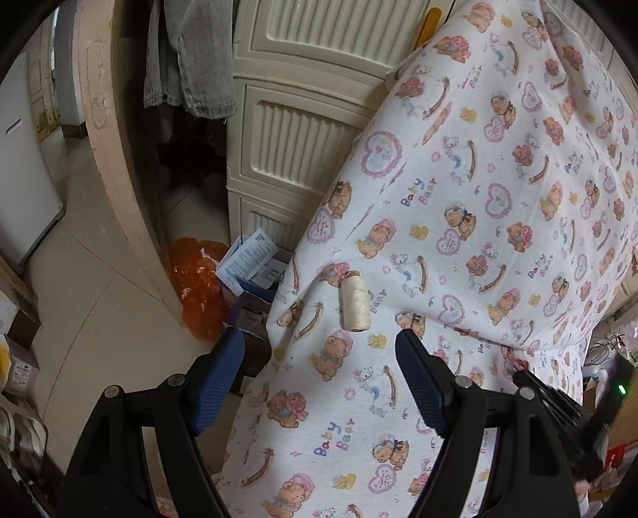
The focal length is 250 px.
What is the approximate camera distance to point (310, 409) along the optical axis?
167mm

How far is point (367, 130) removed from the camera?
166 millimetres

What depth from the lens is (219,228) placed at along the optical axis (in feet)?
2.590

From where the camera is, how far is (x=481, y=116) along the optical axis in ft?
0.529

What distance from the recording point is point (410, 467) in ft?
0.484

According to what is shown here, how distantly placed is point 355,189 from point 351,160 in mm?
24

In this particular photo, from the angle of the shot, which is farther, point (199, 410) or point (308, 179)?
point (308, 179)

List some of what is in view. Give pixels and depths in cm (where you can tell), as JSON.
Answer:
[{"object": "cream louvred cabinet", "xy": [303, 132], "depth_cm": 34.1}, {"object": "orange plastic bag", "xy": [199, 287], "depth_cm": 52.8}, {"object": "red scrap", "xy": [518, 363]}, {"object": "grey garment", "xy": [191, 60]}]

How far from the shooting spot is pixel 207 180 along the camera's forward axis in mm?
904

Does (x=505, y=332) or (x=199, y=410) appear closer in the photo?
(x=199, y=410)

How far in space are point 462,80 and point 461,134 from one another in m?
0.056

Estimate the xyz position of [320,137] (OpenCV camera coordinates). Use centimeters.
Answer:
(0.4, -19.9, 34.1)

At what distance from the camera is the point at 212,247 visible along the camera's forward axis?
25.69 inches

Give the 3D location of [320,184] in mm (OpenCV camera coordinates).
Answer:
(4, -143, 412)

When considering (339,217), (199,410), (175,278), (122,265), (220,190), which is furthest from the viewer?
(220,190)

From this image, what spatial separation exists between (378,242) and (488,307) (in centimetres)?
14.6

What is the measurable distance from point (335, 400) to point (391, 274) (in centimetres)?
13.0

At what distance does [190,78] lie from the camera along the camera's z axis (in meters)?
0.231
